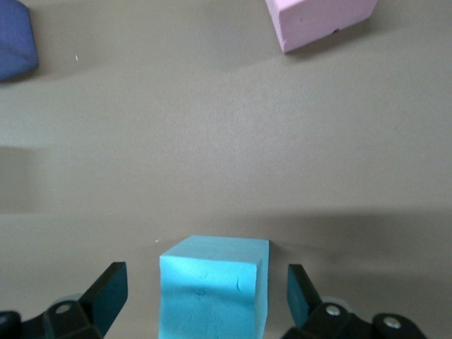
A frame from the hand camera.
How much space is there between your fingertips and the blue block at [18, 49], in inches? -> 10.1 inches.
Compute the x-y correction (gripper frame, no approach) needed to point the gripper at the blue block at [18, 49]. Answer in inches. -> Left 7.0 inches, then up 6.2 inches.
